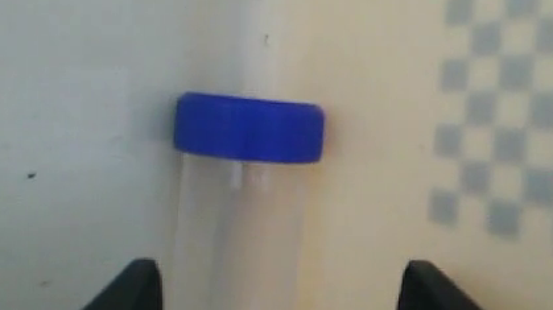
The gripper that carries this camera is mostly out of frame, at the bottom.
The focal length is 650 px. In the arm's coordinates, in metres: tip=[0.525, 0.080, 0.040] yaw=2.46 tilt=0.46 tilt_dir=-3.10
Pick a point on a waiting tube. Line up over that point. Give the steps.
Waiting tube: at (248, 128)
Going straight down, the gripper lands at: (235, 264)
Error right in the image ≈ -0.004 m
Error up in the image ≈ 0.033 m
Image right, in the arm's axes = (cos(yaw), sin(yaw)) = (cos(2.46), sin(2.46)) = (-0.777, 0.630)
Image up, in the arm's axes = (-sin(yaw), cos(yaw)) = (-0.630, -0.777)
Move = error right × image right + error up × image up = -0.004 × (-0.777, 0.630) + 0.033 × (-0.630, -0.777) = (-0.018, -0.028) m
Goal = tip + move = (0.525, 0.080) + (-0.018, -0.028) = (0.507, 0.052) m
Distance to move = √((-0.018)² + (-0.028)²) = 0.033 m
Lined up before the move (within 0.02 m)? 0.033 ≥ 0.02, so no
